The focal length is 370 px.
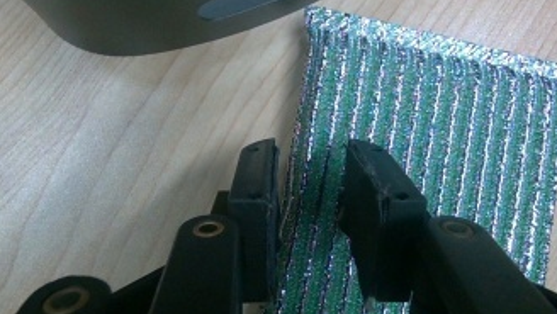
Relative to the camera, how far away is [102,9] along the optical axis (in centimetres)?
9.0

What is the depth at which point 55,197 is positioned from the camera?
114mm

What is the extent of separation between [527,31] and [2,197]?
0.191 m

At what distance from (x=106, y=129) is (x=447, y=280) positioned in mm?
105

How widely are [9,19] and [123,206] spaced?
0.070m

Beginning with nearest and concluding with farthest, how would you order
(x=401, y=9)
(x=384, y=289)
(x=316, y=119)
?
(x=384, y=289), (x=316, y=119), (x=401, y=9)

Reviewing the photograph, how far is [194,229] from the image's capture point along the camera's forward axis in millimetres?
70

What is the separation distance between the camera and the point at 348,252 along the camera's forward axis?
0.105m

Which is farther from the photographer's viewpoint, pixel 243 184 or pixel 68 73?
pixel 68 73

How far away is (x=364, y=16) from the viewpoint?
132 millimetres

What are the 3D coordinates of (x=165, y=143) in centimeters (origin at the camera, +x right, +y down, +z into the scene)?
(-3.7, -0.4, 12.0)

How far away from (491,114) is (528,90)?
0.053ft

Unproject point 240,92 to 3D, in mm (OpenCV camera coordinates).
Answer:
(-13, -22, 124)

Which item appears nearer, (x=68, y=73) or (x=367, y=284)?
(x=367, y=284)

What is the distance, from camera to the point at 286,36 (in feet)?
0.419

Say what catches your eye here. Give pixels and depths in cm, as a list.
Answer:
- dark quarter-round slotted tray (172,7): 9.6 cm

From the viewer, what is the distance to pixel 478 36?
137 mm

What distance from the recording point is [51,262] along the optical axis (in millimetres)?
113
